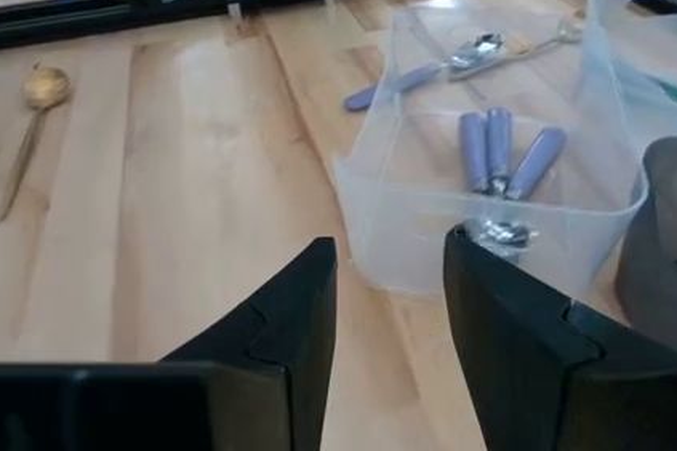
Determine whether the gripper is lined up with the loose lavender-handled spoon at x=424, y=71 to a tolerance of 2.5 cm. No
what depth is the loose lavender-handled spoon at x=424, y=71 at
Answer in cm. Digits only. 45.5
